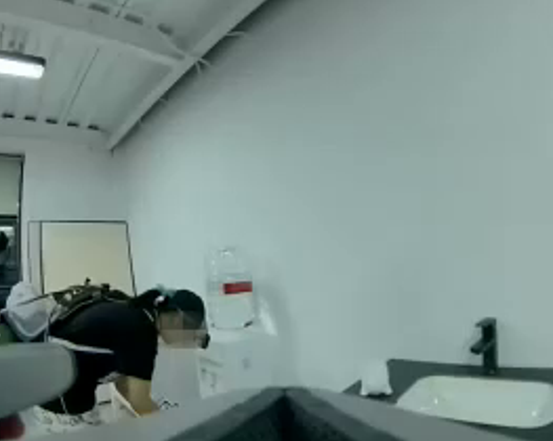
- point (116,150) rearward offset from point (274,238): 6.4 feet
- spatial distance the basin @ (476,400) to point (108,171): 12.8 feet
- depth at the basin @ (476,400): 2.6 feet
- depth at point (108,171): 11.4 feet
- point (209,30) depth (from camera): 6.3 feet
